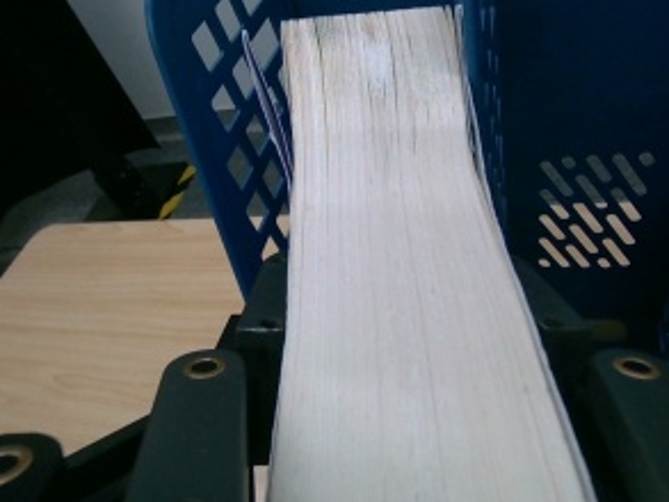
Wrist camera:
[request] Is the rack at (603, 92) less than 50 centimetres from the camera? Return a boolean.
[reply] True
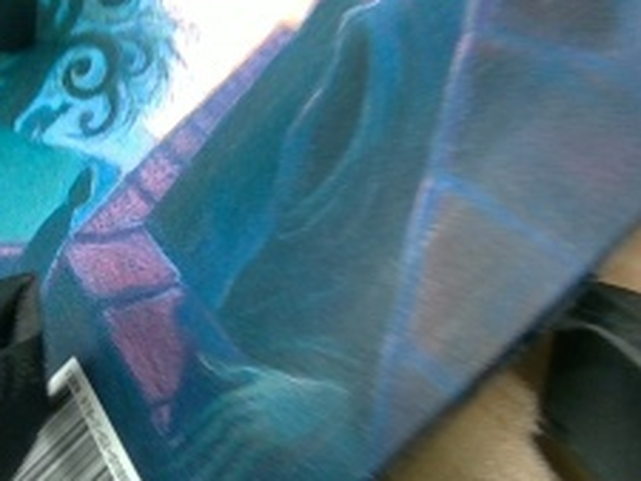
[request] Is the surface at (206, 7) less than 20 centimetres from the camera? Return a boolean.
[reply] True
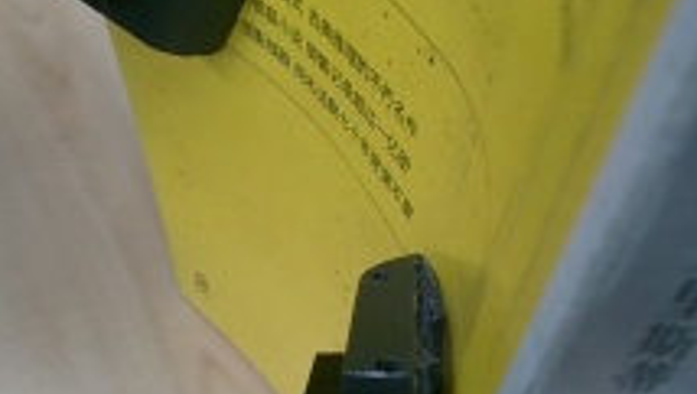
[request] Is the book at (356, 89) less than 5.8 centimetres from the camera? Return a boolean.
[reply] False
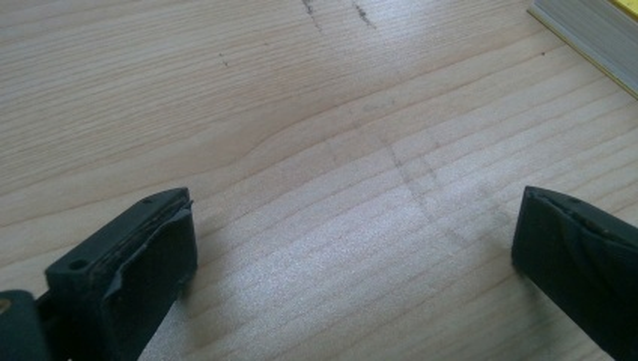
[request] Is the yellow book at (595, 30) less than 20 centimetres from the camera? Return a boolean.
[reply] True
